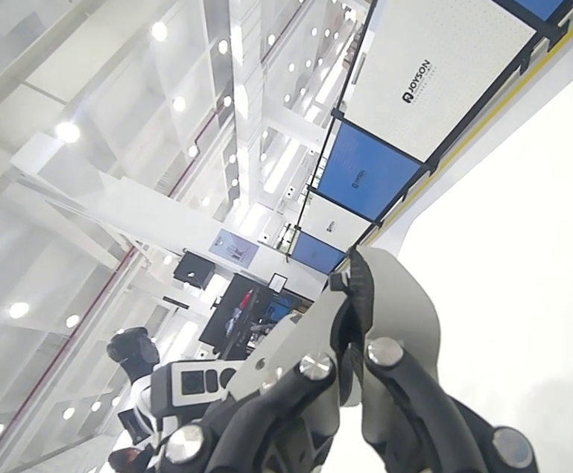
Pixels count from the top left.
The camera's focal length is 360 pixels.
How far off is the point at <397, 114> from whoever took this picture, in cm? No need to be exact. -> 272 cm
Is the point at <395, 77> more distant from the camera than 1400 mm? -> yes
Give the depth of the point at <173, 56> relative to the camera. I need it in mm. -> 5336 mm
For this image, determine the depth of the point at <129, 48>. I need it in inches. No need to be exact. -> 181 in
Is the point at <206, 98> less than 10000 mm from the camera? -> yes
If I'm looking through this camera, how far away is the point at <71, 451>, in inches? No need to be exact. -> 232 in
